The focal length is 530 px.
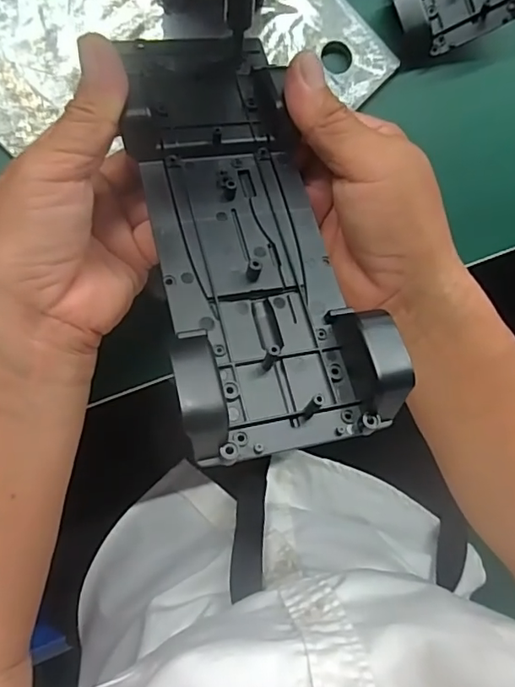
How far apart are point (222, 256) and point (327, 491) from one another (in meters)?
0.34

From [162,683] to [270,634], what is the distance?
67mm

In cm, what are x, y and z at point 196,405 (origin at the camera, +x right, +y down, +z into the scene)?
(-1.9, 1.9, 16.1)

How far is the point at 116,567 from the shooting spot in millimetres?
444

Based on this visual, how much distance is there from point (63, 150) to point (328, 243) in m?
0.12

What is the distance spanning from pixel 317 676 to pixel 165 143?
24.4 centimetres

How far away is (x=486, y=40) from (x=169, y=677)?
15.19 inches

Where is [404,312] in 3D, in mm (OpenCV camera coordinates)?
(69, -14, 247)

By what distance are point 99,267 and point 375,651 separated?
22.3cm

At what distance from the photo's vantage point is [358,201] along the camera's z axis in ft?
0.72

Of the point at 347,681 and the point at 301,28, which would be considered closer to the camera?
the point at 347,681

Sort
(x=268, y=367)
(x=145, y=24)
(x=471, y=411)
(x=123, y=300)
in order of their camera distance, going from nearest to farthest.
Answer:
(x=268, y=367) < (x=123, y=300) < (x=471, y=411) < (x=145, y=24)

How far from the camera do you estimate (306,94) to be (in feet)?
0.72

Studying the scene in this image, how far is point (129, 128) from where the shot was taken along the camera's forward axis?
21.3 cm

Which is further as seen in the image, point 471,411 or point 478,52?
point 478,52

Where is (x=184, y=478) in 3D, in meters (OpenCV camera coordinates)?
(-0.067, 0.124, 0.487)

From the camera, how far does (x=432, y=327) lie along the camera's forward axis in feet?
0.80

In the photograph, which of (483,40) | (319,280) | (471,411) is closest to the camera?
(319,280)

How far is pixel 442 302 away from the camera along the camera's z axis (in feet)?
0.78

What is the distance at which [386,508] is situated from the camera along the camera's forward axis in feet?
1.58

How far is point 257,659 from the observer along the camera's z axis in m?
0.25

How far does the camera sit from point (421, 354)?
0.834 feet

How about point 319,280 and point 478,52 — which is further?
point 478,52
